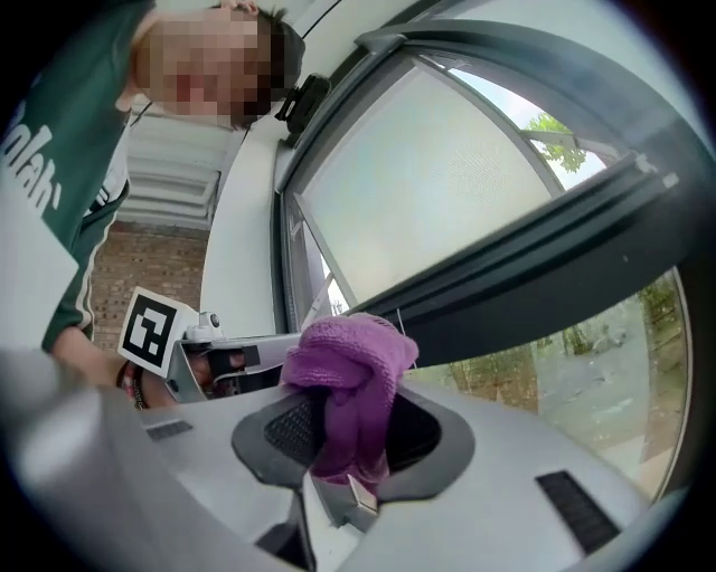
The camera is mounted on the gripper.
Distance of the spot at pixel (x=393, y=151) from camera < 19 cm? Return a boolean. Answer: false
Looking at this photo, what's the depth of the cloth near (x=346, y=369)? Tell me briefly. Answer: The cloth near (x=346, y=369) sits about 7.5 cm away.
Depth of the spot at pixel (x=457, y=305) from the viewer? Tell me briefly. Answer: The camera is 17.2 cm from the spot at pixel (x=457, y=305).
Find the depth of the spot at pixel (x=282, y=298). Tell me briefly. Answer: Its depth is about 55.9 cm.
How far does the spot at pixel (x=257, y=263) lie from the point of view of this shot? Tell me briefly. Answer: Somewhere near 57.1 cm.
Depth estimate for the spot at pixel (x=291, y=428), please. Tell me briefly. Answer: I'd estimate 6.0 cm.
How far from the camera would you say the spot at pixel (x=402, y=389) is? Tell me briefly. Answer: 7.7 cm, roughly.
